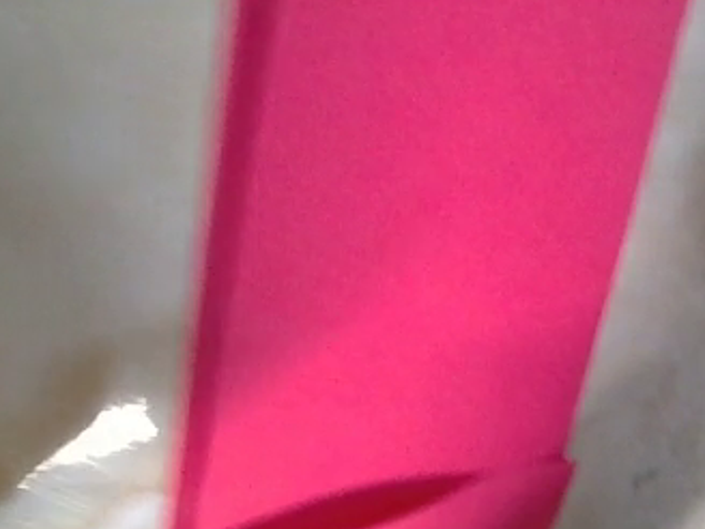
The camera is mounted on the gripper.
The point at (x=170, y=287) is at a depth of 102 mm.
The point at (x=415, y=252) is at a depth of 128 mm.
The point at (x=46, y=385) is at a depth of 94 mm.
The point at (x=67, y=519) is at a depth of 101 mm.
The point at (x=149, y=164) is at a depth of 95 mm.
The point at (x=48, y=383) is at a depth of 94 mm.
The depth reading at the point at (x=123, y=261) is 96 mm.
